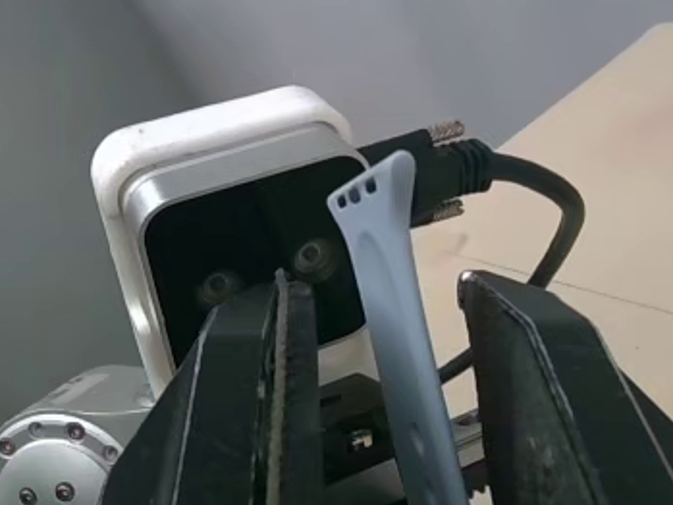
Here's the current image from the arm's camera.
> Find the distance between point (216, 430) and the camera. Reply in plain English.
Around 2.6 inches.
> Tell me the distance from the viewpoint to point (178, 384). Reply in plain English.
Somewhere near 2.9 inches.
> If you stretched a string from point (151, 184) straight to point (303, 243), how long would it be? Reply in plain English.
Best guess: 1.1 inches.
